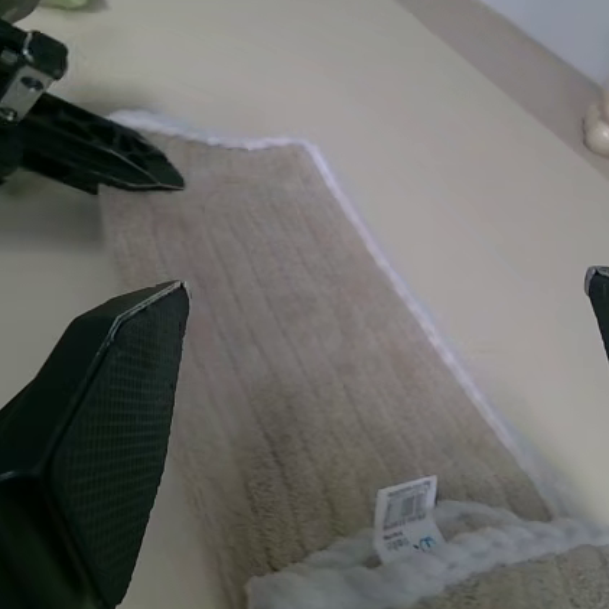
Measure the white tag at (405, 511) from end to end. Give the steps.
Actual span ≈ 2.1 cm
Edges: (402, 484), (410, 553)
Span in pixels = √((410 - 402)² + (553 - 484)²) = 69 px
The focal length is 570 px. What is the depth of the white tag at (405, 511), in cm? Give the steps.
Depth = focal length · actual span / span in pixels = 570 · 2.1 / 69 = 17.3 cm
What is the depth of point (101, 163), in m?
0.233
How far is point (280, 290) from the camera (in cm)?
23.8
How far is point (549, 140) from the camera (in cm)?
49.3
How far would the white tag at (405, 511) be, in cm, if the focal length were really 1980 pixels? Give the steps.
Depth = focal length · actual span / span in pixels = 1980 · 2.1 / 69 = 60.3 cm
